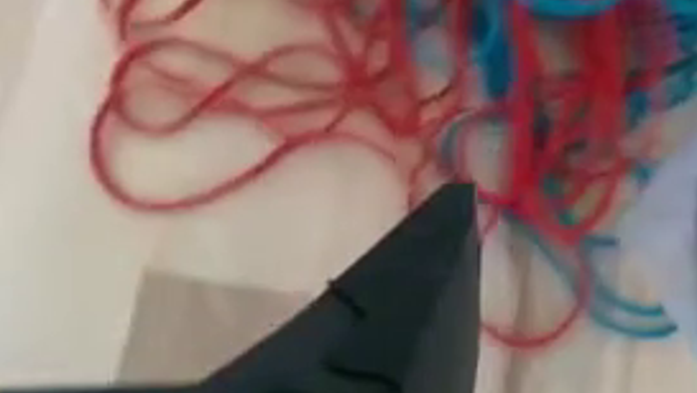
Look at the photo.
What's the as-the-crow-flies distance from the point at (223, 297) to the point at (465, 391)?
A. 14 centimeters
B. 22 centimeters
C. 9 centimeters
Answer: A
whats closer to the camera the point at (465, 391) or the point at (210, 320)
A. the point at (465, 391)
B. the point at (210, 320)
Answer: A
Tell me if the point at (425, 213) is beyond 22 centimeters from the camera.
A. No
B. Yes
Answer: A
